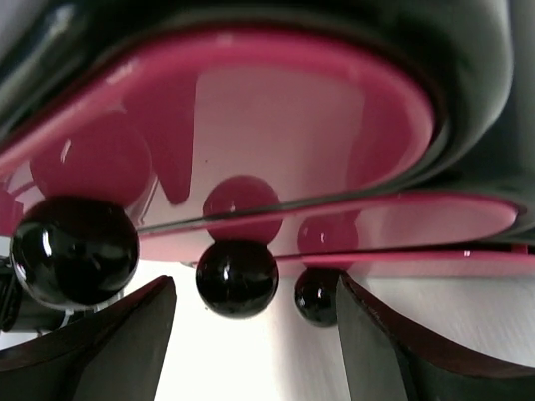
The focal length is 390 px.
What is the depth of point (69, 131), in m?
0.062
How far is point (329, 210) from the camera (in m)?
0.095
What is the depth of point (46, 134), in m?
0.064
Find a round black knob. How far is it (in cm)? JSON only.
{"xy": [75, 244], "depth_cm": 9.1}
